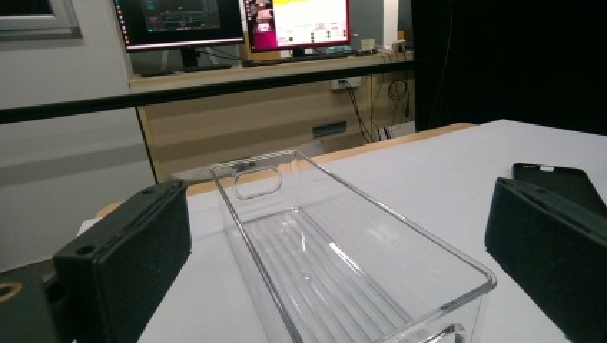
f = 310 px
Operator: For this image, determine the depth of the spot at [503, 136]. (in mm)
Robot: It's 575mm away.
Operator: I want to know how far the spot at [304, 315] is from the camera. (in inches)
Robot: Close to 8.8in.
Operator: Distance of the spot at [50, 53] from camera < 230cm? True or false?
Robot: True.
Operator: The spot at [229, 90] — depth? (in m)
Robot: The spot at [229, 90] sits about 1.106m away.
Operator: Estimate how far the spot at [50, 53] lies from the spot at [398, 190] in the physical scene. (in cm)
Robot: About 130.9cm.
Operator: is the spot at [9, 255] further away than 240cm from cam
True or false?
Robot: False.
